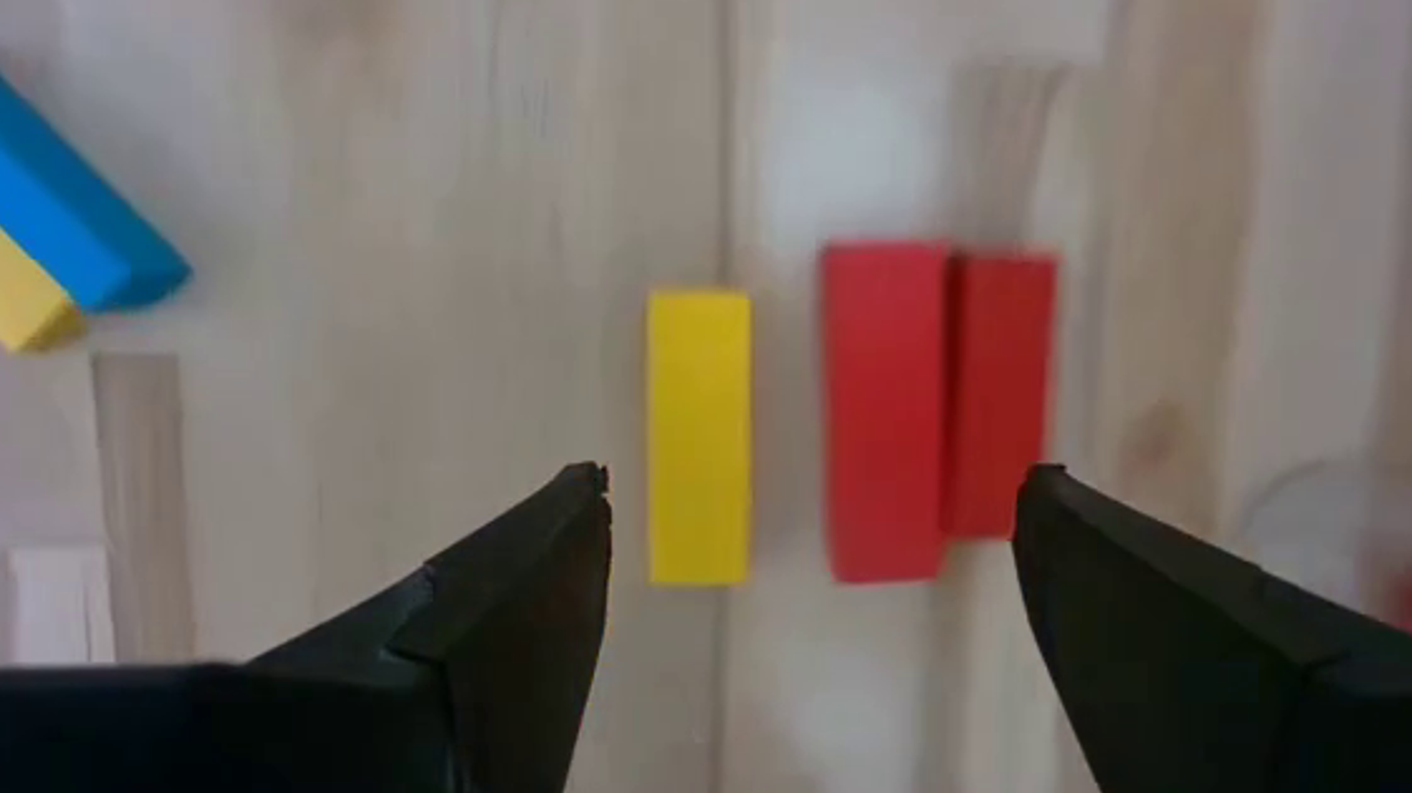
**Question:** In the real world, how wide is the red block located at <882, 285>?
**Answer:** Approximately 3.0 centimeters.

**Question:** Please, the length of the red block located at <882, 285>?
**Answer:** Approximately 8.7 centimeters.

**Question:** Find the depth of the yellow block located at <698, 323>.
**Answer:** Depth: 20.1 centimeters.

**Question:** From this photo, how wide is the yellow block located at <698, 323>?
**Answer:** 2.5 centimeters wide.

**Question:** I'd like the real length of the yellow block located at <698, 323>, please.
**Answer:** About 7.5 centimeters, I think.

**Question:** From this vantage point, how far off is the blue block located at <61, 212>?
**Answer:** Somewhere near 18.3 centimeters.

